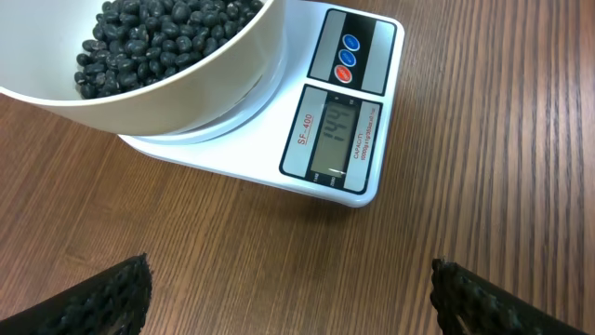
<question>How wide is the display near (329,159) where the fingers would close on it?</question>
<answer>0.8 inches.</answer>
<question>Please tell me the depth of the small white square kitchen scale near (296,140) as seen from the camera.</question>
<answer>7.8 inches.</answer>
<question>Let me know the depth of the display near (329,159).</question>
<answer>7.6 inches.</answer>
